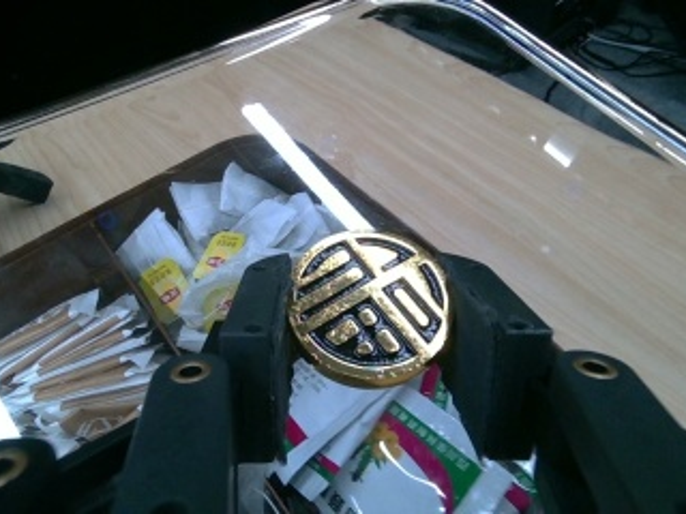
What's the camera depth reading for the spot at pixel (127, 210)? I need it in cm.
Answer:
~26.6 centimeters
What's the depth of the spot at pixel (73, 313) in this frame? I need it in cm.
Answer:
~23.8 centimeters
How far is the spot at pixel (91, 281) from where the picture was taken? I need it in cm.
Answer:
~27.4 centimeters
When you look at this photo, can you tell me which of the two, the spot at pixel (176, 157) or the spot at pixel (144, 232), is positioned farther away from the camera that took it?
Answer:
the spot at pixel (176, 157)
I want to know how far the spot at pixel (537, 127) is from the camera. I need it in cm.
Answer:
~38.7 centimeters
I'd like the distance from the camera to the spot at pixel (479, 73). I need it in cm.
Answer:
~43.6 centimeters
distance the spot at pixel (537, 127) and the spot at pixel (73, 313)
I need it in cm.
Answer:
~36.2 centimeters
